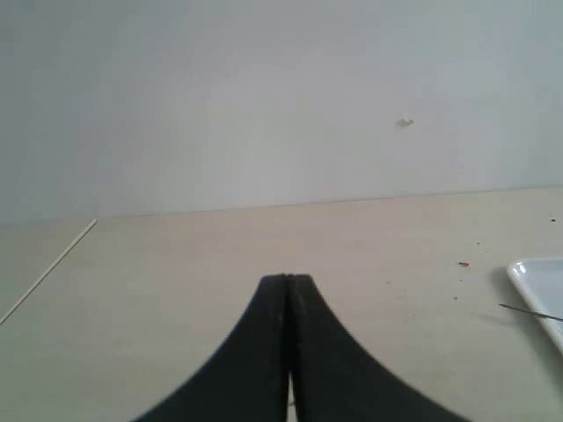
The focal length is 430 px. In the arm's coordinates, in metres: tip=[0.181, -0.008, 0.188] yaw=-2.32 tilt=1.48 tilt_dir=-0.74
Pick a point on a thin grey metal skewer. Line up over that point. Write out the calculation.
Thin grey metal skewer: at (538, 314)
Going straight down, the gripper lands: below the picture
Error right in the picture ≈ 0.231 m
Error up in the picture ≈ 0.230 m
Picture right, in the arm's axes = (cos(yaw), sin(yaw)) = (cos(-2.32), sin(-2.32)) = (-0.681, -0.732)
Picture up, in the arm's axes = (-sin(yaw), cos(yaw)) = (0.732, -0.681)
Move = error right × picture right + error up × picture up = 0.231 × (-0.681, -0.732) + 0.230 × (0.732, -0.681) = (0.011, -0.326) m
New position = tip + move = (0.181, -0.008) + (0.011, -0.326) = (0.192, -0.334) m
Length of the move = √(0.011² + (-0.326)²) = 0.326 m
Lined up before the move (within 0.02 m)? 0.326 ≥ 0.02, so no
